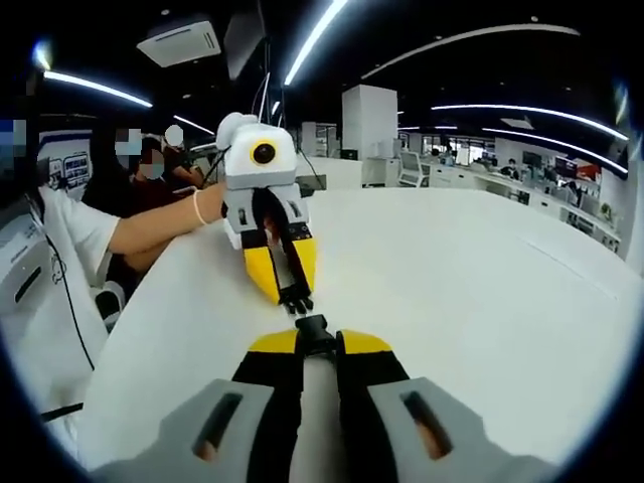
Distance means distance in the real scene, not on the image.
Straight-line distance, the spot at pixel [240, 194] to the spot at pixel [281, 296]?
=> About 10.6 cm.
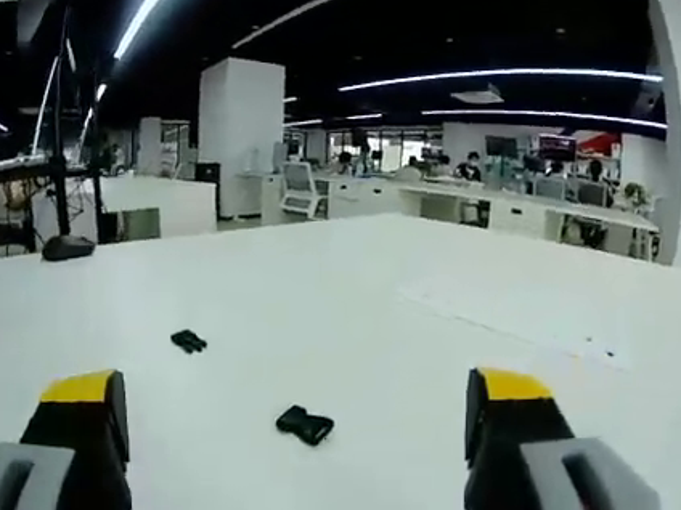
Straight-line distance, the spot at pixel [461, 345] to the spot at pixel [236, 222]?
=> About 453.8 cm.
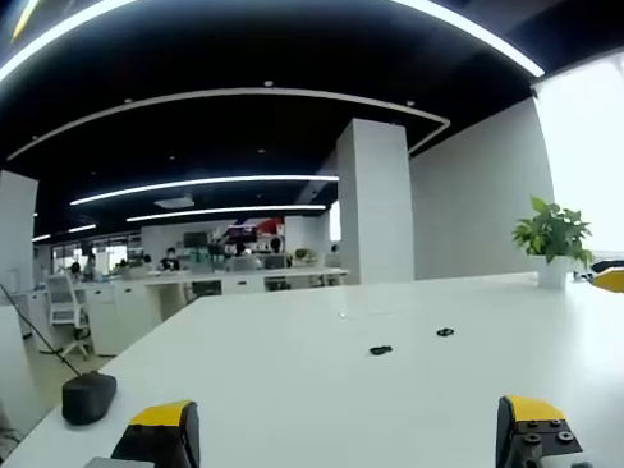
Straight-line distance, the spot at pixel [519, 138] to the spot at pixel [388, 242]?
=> About 188.5 cm.
